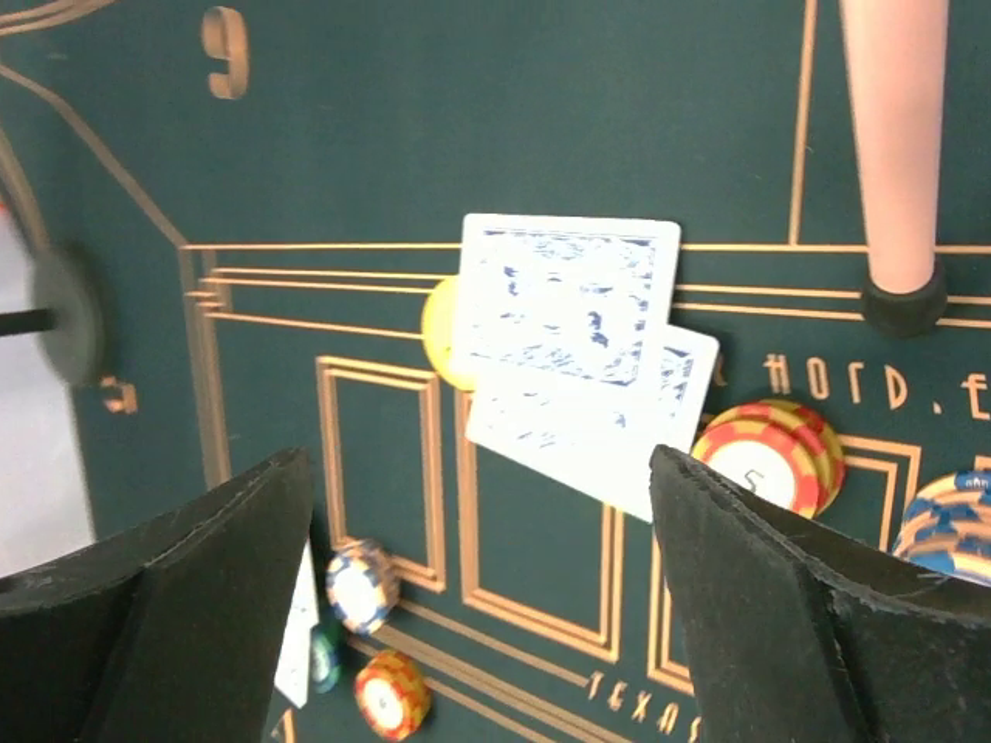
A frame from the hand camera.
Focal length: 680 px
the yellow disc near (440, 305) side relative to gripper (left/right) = left
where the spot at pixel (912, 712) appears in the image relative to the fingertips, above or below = below
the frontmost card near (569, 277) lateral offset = right 0.033 m
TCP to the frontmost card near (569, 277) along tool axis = 0.110 m
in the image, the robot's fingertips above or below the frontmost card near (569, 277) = below
